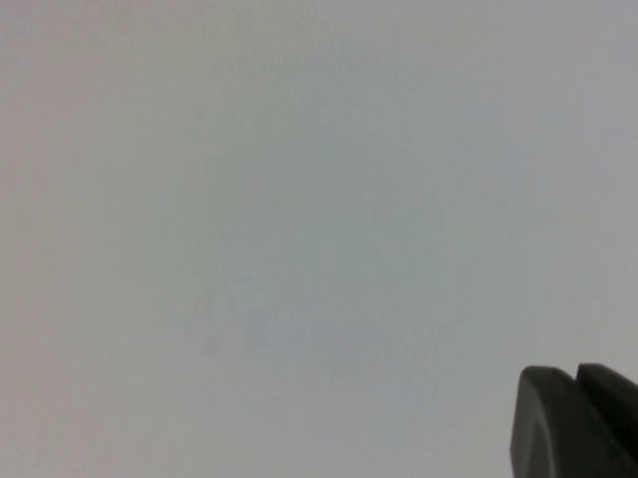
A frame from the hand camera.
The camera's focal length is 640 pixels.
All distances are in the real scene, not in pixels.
What is the direct line distance between the spot at pixel (x=148, y=161) and the spot at pixel (x=162, y=86)? Answer: 7.1 centimeters
What is the direct line distance between the spot at pixel (x=408, y=388) and the spot at pixel (x=632, y=13)? Answer: 42.0 centimeters
What is the direct line distance between the spot at pixel (x=237, y=237) and the spot at pixel (x=59, y=140)? Answer: 18.5 centimeters
Find the distance between the spot at pixel (x=237, y=237) and the camera. Answer: 62.0 centimeters
Please tell me the depth of the spot at pixel (x=59, y=140) as seen from the camera. Answer: 60.4 centimeters
distance camera the spot at pixel (x=182, y=461) Answer: 63.0 centimeters
Work out how far the spot at pixel (x=408, y=388) is from the camera's viewpoint. Answer: 63.4 centimeters
